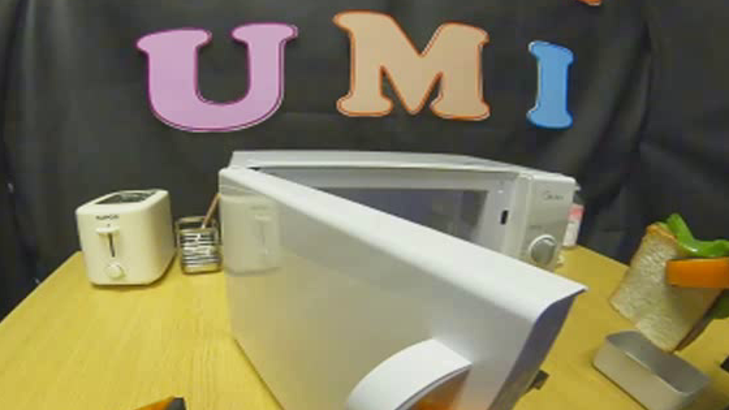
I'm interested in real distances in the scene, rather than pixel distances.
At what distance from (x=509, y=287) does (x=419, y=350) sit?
4.6cm

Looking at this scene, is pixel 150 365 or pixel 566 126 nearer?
pixel 150 365

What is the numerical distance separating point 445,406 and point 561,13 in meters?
1.11

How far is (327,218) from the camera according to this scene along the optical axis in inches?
8.60

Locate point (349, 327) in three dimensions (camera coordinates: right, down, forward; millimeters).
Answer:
(-7, 72, 208)

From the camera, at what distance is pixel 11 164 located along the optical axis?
642 millimetres

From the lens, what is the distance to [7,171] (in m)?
0.63

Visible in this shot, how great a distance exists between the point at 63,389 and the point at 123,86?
654 millimetres

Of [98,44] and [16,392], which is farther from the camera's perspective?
[98,44]

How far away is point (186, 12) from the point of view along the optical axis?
2.262 feet

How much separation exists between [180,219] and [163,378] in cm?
51.8

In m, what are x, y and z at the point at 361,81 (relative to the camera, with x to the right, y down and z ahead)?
(0.001, -0.289, 0.822)

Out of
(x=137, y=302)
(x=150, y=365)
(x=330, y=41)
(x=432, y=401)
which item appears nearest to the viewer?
(x=432, y=401)

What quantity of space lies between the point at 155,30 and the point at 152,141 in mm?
263

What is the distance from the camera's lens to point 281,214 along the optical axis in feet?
0.86

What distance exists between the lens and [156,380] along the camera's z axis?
1.128ft

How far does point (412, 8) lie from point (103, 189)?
0.79 meters

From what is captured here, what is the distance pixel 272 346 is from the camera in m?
0.32

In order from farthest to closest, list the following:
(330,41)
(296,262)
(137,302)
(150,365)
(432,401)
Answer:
1. (330,41)
2. (137,302)
3. (150,365)
4. (296,262)
5. (432,401)

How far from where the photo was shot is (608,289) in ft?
2.15

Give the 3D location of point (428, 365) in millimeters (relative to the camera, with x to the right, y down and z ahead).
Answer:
(26, 65, 141)

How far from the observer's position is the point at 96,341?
40.1 centimetres

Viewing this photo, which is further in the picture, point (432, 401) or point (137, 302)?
point (137, 302)
